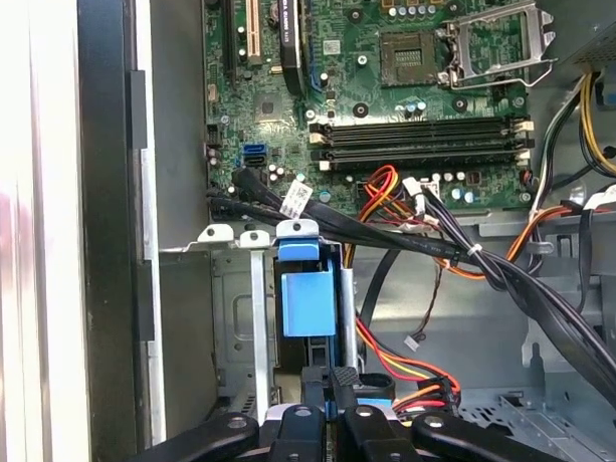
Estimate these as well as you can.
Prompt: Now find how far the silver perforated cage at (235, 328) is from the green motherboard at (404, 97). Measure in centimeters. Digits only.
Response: 22.4

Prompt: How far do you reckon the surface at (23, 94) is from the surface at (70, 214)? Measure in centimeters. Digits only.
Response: 11.2

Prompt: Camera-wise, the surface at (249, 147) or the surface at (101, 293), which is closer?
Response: surface at (101, 293)

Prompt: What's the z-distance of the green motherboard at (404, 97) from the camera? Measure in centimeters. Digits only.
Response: 30.6

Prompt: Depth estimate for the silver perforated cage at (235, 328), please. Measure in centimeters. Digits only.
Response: 31.9

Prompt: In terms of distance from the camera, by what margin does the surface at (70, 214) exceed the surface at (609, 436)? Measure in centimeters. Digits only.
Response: 9.6

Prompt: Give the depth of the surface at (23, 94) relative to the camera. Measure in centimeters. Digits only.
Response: 33.4

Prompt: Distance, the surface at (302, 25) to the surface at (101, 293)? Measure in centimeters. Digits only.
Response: 19.1

